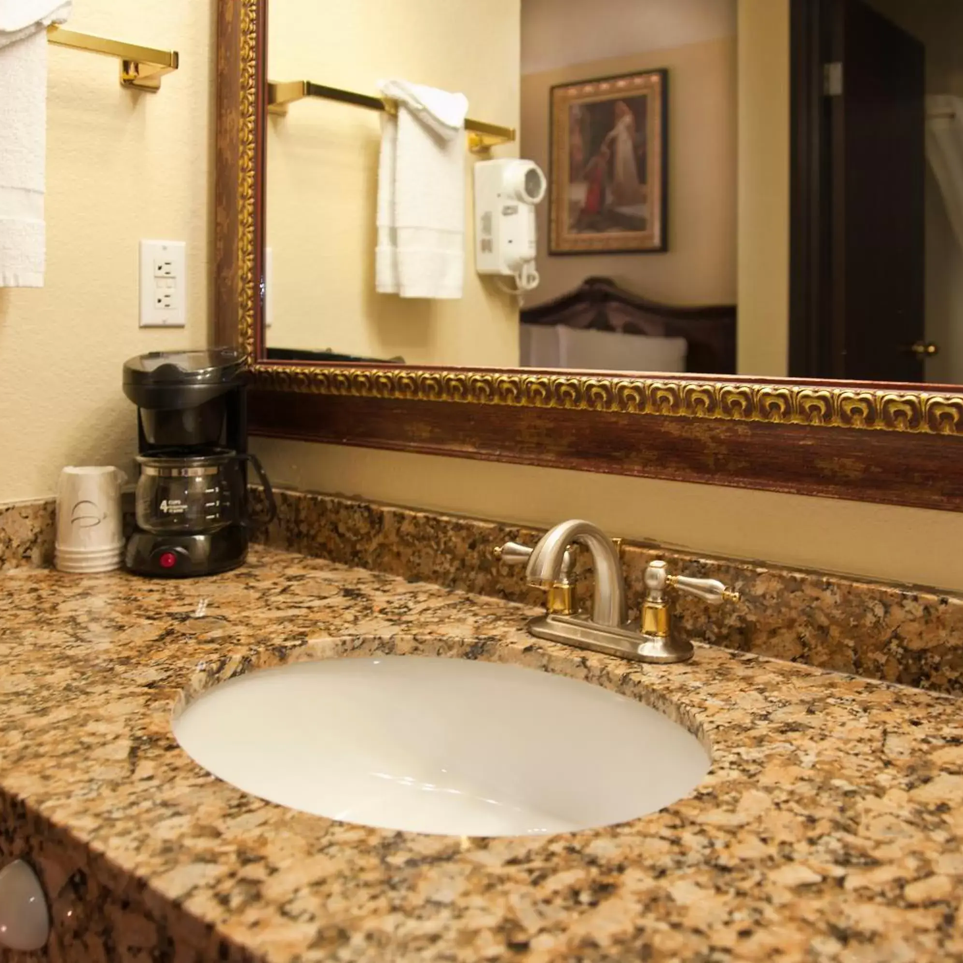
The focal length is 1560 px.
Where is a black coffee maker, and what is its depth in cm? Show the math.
Pixel: (188, 463)
Opposite edges: (188, 350), (188, 577)
Span in pixels = 577 - 350 = 227 px
True span: about 25.7 cm
Depth = focal length * true span / span in pixels = 1560 * 25.7 / 227 = 176.6 cm
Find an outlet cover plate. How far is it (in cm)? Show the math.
Pixel: (164, 284)
Opposite edges: (162, 326), (164, 240)
Span in pixels = sqrt((164 - 162)^2 + (326 - 240)^2) = 86 px
True span: about 10.5 cm
Depth = focal length * true span / span in pixels = 1560 * 10.5 / 86 = 190.5 cm
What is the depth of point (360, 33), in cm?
186.2
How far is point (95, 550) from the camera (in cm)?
179.6
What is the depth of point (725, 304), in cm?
148.5
